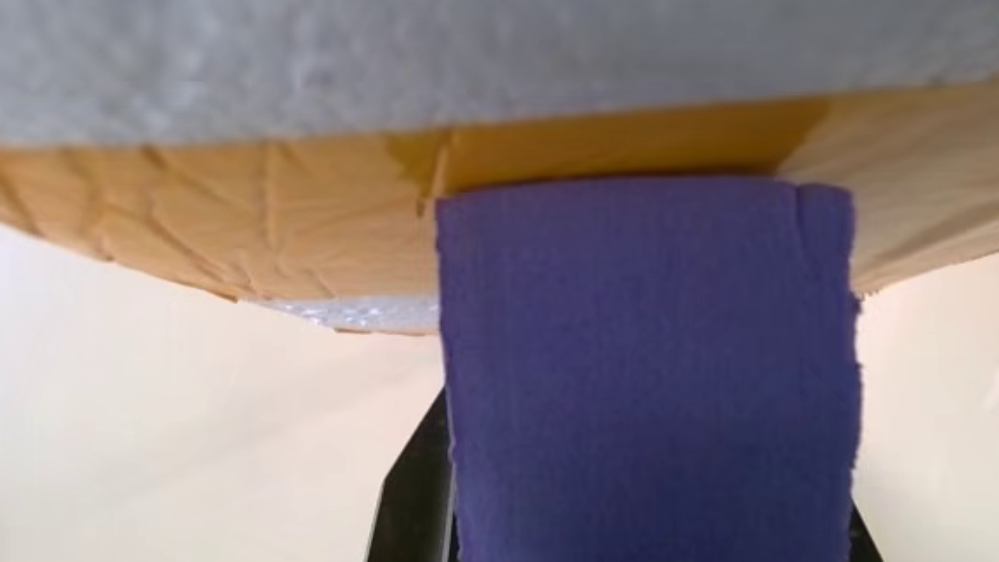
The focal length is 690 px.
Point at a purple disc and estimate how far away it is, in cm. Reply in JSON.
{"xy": [644, 432], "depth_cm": 5.4}
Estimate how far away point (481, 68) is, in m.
0.043
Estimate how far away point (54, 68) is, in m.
0.041
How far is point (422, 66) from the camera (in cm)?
4.3
